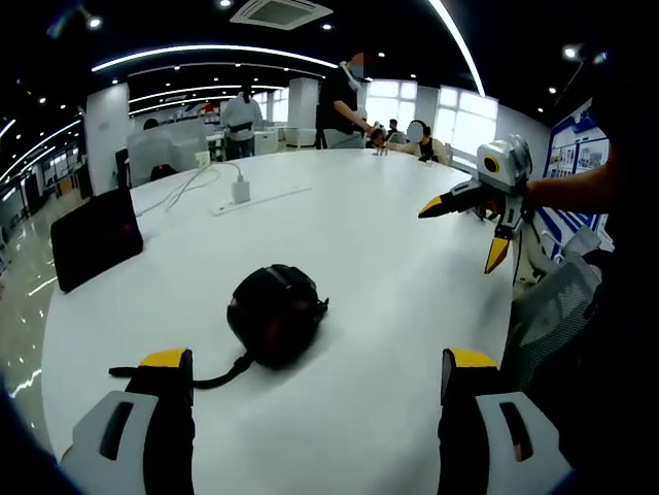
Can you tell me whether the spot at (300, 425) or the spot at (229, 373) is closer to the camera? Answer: the spot at (300, 425)
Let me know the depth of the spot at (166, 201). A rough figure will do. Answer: 0.53 metres
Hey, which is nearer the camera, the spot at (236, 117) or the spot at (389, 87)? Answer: the spot at (236, 117)
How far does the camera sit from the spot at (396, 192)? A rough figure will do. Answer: 0.69 metres
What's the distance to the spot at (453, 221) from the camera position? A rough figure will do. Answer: 0.54 metres
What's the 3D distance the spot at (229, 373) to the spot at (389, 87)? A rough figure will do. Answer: 7.30 metres
